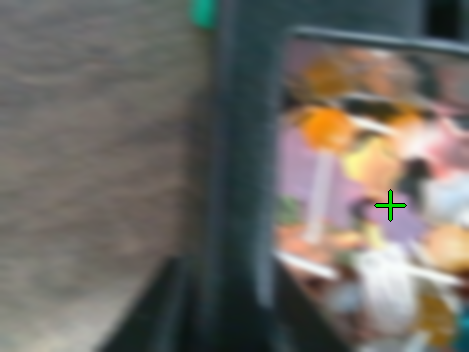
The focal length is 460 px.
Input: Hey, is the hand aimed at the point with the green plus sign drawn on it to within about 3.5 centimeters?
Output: No.
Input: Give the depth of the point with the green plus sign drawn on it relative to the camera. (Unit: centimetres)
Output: Approximately 14.1 centimeters.
